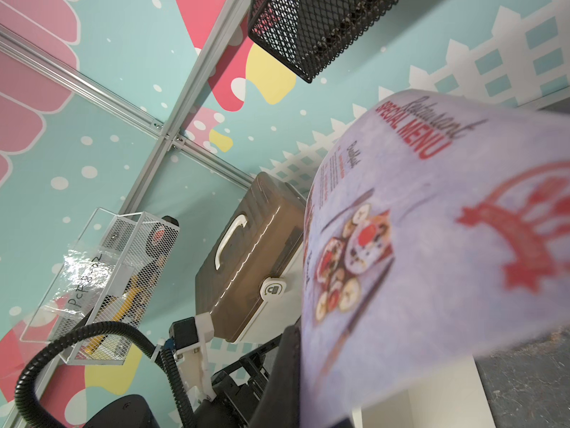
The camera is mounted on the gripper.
I want the one farther from the camera, point [567, 337] or point [133, 220].
(1) point [133, 220]
(2) point [567, 337]
(1) point [133, 220]
Given point [248, 202] and point [259, 260], return the one closer to the camera.
(1) point [248, 202]
(2) point [259, 260]
(2) point [259, 260]
Depth to point [102, 390], please.
(1) 53.9 cm
(2) 78.6 cm
(1) 53.9 cm
Check whether the distance from the camera to point [131, 173] exceeds 100 cm.
(1) Yes
(2) No
(2) No
